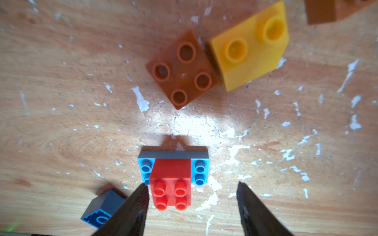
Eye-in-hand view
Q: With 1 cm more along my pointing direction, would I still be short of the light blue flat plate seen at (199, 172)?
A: Yes.
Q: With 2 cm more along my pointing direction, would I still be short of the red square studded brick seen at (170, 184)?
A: No.
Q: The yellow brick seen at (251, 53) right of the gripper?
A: Yes.
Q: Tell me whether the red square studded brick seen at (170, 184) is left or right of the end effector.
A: The red square studded brick seen at (170, 184)? left.
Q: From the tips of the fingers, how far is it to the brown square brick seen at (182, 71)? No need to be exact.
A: About 3 in.
